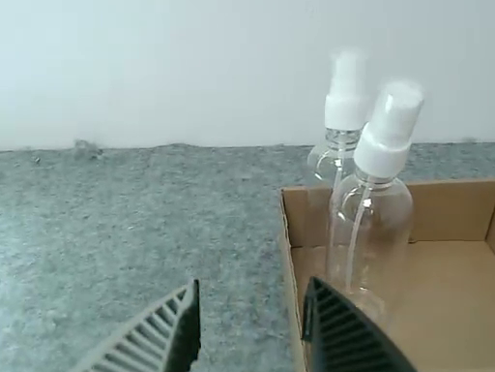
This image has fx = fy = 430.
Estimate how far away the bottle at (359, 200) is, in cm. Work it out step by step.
Real size ≈ 4.2 cm
Opposite edges: (331, 198), (412, 206)
Apparent size = √((412 − 331)² + (206 − 198)²) = 81 px
Depth = focal length × real size ÷ apparent size = 430 × 4.2 ÷ 81 = 22.3 cm
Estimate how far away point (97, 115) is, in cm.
46.9
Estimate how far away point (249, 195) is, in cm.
39.9
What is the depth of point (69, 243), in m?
0.352
